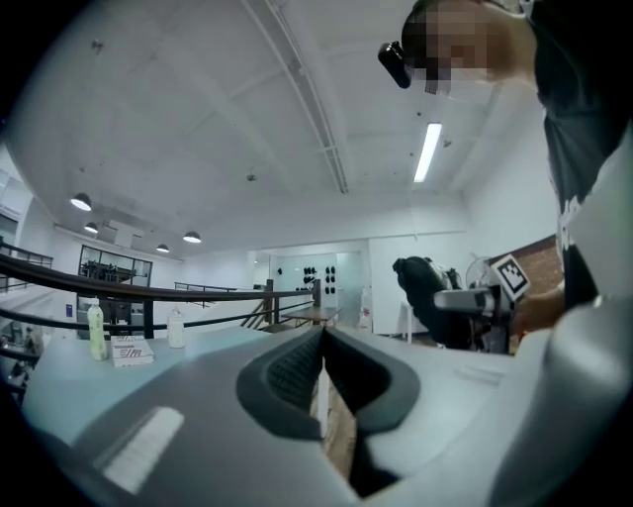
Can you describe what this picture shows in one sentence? A fisheye view shows dark gripper jaws in front of a pale table with two bottles and a small box on it, in a white room with dark railings, while a person wearing a head-mounted device leans in at the right.
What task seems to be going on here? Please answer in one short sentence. Someone seems to be using grippers at a table with bottles and a small box, though the exact task isn't clear.
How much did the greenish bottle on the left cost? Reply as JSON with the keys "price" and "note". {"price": null, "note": "The photo can't show what the bottle cost."}
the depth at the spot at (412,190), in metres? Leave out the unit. 3.28
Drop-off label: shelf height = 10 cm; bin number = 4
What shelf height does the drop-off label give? 10 cm
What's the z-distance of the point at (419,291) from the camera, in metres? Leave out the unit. 0.20
